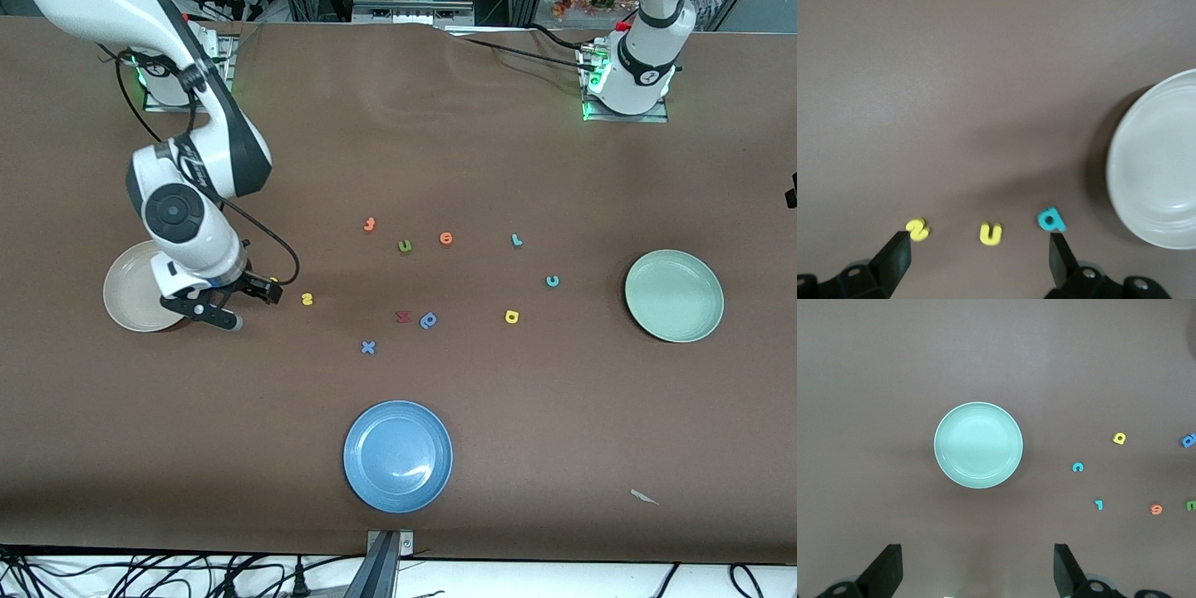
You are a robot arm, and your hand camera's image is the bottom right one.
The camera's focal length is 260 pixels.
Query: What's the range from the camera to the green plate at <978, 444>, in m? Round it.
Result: About 0.60 m
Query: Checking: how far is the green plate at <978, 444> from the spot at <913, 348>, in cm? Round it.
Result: About 25 cm
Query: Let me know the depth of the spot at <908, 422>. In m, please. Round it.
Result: About 0.59 m
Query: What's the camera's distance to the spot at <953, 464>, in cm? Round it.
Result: About 60 cm
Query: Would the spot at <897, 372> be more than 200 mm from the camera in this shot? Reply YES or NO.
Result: YES
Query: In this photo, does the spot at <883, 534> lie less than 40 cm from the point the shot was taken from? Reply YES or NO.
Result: NO
